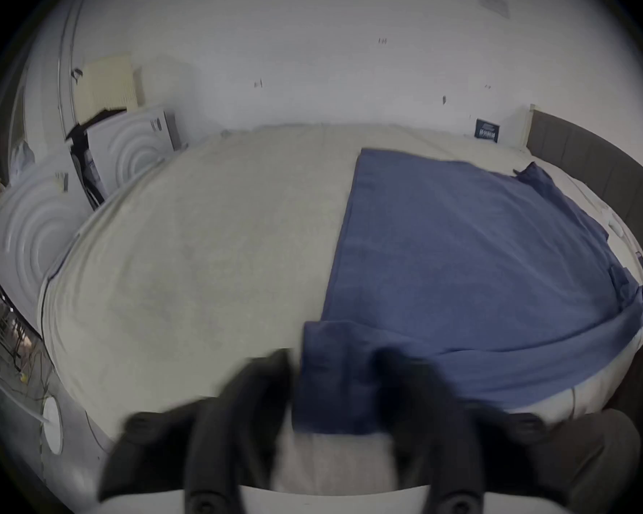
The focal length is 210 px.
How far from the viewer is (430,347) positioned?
0.429 feet

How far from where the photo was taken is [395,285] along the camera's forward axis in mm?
170

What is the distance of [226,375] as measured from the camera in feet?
0.381

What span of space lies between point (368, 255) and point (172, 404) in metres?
0.206

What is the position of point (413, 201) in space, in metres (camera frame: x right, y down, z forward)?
(0.119, -0.073, 0.246)

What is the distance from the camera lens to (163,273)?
18.6 cm

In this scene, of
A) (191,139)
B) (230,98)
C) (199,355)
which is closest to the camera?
(199,355)

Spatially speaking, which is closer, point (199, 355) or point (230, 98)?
point (199, 355)

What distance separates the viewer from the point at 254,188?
298mm

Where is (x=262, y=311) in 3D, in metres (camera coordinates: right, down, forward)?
(-0.045, 0.042, 0.150)

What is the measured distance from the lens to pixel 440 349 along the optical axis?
0.129 m

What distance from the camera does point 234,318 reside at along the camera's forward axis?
147 mm

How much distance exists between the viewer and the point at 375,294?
0.523 ft

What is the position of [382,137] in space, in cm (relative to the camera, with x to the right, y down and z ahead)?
(17.4, -34.9, 52.0)

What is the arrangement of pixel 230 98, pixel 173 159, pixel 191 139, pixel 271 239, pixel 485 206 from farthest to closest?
pixel 191 139
pixel 230 98
pixel 173 159
pixel 485 206
pixel 271 239

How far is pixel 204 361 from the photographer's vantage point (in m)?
0.123

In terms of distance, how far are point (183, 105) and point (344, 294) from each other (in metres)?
1.517

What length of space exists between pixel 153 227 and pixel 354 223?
1.009 feet

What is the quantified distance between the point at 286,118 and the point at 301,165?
0.855 m

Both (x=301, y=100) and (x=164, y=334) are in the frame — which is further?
(x=301, y=100)

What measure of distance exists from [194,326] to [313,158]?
13.87 inches

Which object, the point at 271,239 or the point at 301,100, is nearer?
the point at 271,239

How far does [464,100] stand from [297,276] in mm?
1301
